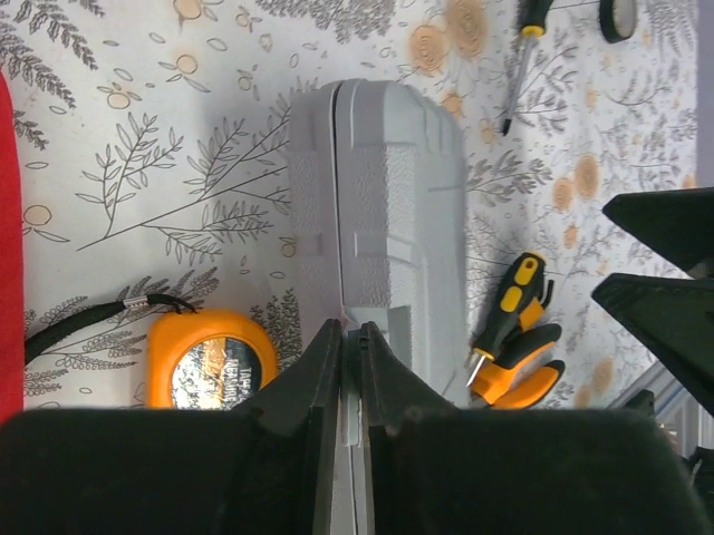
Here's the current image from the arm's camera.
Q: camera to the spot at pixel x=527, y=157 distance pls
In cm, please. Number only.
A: 32.9
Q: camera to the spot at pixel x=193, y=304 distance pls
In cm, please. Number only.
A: 20.2
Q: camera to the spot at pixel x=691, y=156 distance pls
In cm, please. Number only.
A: 50.4
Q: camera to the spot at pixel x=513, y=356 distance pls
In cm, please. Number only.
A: 32.1
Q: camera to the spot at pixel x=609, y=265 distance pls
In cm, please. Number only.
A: 42.1
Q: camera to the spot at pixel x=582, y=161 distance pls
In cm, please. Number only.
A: 37.4
